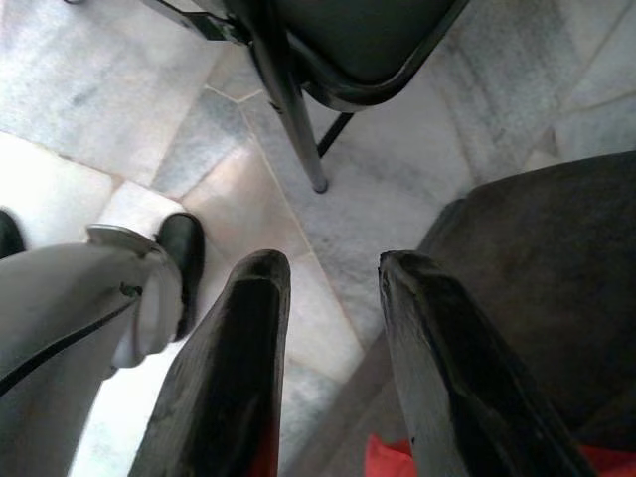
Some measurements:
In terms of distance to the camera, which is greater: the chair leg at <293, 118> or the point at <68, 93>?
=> the point at <68, 93>
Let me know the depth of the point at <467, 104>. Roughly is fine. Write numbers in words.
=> sixty-six centimetres
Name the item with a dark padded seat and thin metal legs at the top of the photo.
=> It is a chair.
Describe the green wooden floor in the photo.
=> The floor isn't green wood; it is made of pale grey and beige stone-like tiles.
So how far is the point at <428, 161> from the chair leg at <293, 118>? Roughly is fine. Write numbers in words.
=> forty-four centimetres
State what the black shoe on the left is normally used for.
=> Covering and protecting a foot.
